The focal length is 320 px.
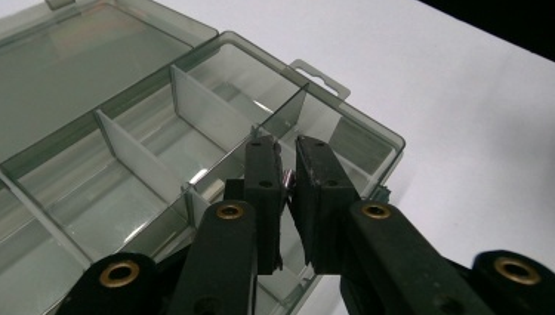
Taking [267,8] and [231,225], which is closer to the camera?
[231,225]

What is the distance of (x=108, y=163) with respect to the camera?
18.3 centimetres

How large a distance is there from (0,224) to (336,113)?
0.185 m

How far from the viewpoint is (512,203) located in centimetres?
21.9

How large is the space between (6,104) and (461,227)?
292mm

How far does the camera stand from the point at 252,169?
89 millimetres

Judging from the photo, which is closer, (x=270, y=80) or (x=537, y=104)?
(x=270, y=80)

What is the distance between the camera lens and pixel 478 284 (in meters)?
0.061

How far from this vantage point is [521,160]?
0.800ft

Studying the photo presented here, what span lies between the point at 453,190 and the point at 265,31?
0.645ft

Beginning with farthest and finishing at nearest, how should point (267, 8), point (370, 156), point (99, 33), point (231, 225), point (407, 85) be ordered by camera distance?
1. point (267, 8)
2. point (407, 85)
3. point (99, 33)
4. point (370, 156)
5. point (231, 225)

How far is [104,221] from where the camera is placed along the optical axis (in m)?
0.165

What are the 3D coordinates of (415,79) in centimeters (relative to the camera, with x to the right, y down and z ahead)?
(11.7, -6.7, 28.0)

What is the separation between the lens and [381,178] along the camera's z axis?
0.525 feet

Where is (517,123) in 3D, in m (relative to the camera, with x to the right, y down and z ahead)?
(0.195, -0.027, 0.267)

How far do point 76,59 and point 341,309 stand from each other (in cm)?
23.5

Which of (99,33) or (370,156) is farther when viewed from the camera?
(99,33)

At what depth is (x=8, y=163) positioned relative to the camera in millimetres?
132

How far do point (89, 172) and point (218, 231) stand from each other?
0.147m

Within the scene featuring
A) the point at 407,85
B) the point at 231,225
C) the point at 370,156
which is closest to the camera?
the point at 231,225

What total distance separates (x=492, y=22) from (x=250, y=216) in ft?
1.501

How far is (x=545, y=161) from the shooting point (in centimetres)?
24.7

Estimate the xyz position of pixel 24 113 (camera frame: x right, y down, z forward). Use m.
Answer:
(-0.156, -0.027, 0.191)
